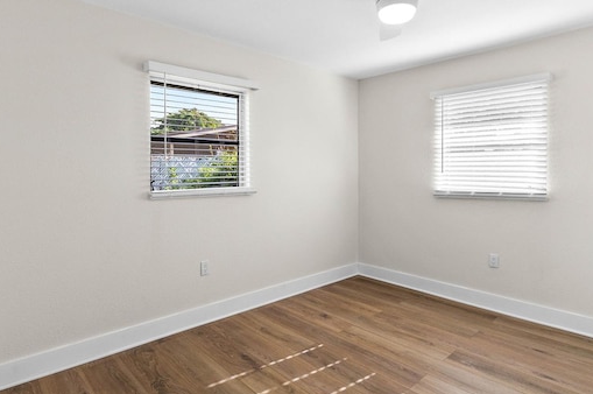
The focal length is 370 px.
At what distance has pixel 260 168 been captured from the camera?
3.41m

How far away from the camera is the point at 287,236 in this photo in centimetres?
370

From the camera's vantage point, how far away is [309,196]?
3896mm

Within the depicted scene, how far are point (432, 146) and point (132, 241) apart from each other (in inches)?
114

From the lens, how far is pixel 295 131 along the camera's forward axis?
3.71 meters

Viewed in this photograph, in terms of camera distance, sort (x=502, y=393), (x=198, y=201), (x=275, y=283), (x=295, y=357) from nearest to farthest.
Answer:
(x=502, y=393) → (x=295, y=357) → (x=198, y=201) → (x=275, y=283)

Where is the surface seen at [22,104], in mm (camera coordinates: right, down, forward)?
(-1625, -551, 2151)

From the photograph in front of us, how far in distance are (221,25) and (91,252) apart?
1.87m

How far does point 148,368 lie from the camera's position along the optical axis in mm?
2375

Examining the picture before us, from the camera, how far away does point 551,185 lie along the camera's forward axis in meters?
3.03

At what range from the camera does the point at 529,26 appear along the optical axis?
9.12 feet

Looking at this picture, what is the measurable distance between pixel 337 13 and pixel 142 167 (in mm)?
1765

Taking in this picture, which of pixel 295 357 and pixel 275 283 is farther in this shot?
pixel 275 283

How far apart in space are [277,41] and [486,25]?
162 cm

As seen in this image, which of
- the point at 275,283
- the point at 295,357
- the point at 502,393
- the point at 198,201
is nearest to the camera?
the point at 502,393

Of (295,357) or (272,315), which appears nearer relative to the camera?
(295,357)

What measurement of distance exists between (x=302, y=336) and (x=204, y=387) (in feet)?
2.95

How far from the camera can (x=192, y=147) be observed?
9.69ft

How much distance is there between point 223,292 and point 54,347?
1.25 m

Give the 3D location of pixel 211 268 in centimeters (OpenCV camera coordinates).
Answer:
(-71, 60, 312)

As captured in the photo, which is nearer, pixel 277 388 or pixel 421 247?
pixel 277 388

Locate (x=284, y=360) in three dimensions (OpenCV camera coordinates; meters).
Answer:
(-0.08, 1.08, 2.51)

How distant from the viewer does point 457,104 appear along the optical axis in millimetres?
3543
